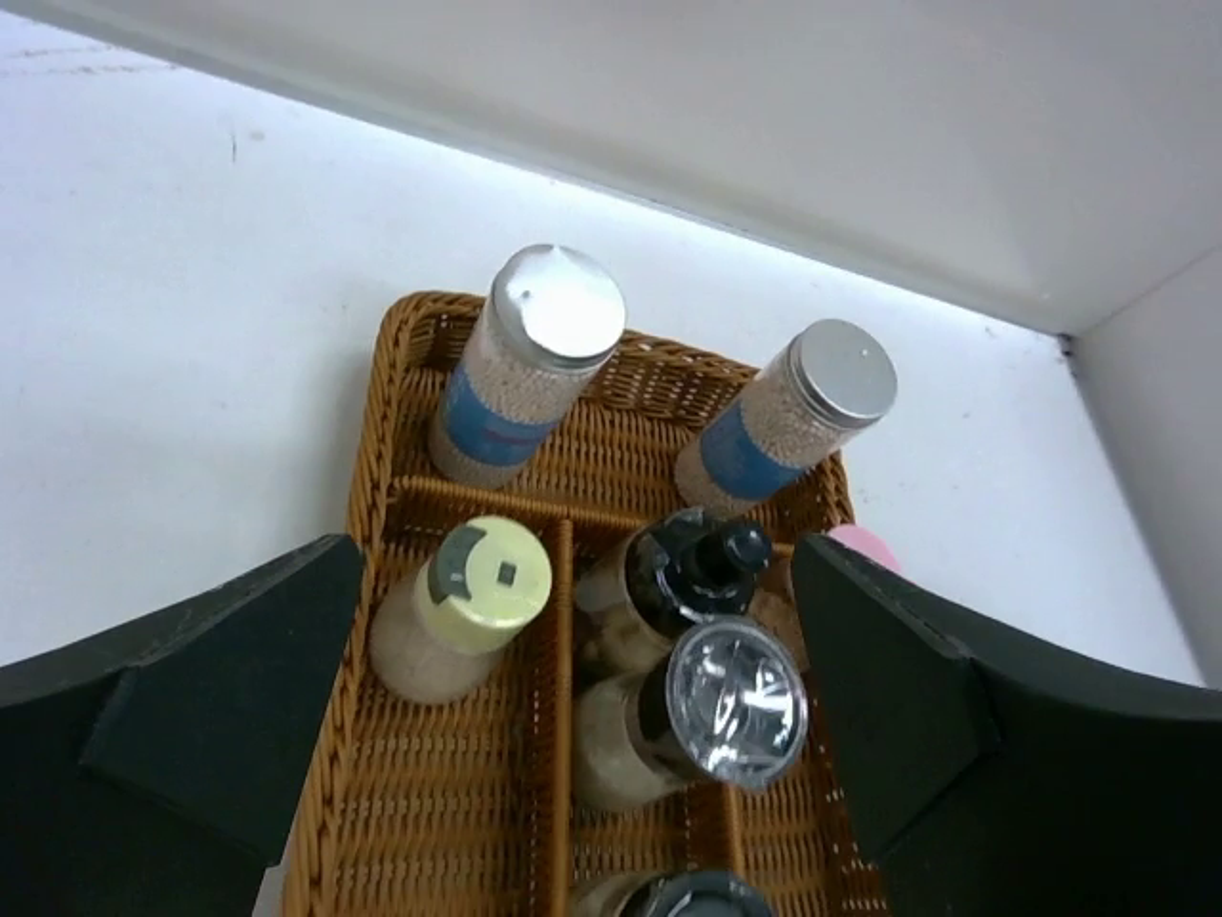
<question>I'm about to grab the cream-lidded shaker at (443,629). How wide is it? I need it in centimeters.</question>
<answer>4.7</answer>
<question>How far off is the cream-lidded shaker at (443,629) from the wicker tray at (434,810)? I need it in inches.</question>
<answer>4.3</answer>
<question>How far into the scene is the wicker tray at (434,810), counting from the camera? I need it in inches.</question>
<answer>13.5</answer>
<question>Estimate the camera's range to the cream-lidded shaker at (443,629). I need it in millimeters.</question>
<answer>291</answer>
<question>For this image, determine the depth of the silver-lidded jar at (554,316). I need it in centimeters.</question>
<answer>31.0</answer>
